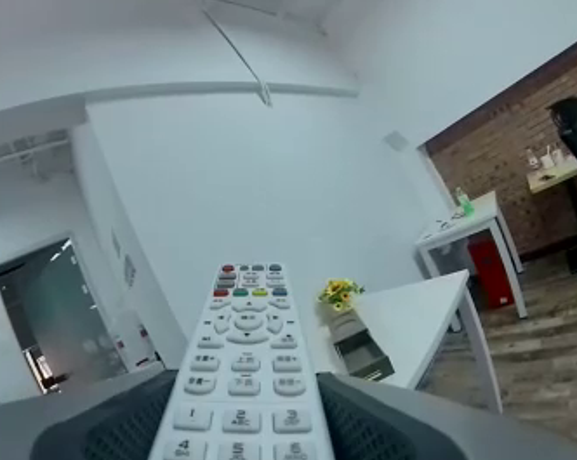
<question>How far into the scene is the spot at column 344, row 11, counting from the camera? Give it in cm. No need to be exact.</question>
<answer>236 centimetres</answer>
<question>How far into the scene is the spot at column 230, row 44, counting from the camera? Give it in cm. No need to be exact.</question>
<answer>163 centimetres</answer>
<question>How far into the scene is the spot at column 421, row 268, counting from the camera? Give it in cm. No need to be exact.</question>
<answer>201 centimetres</answer>
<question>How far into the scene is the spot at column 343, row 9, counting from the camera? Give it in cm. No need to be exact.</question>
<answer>236 centimetres</answer>
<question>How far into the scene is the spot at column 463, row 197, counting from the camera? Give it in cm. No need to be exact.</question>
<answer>178 centimetres</answer>
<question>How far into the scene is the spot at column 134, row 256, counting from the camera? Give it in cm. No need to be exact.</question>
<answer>106 centimetres</answer>
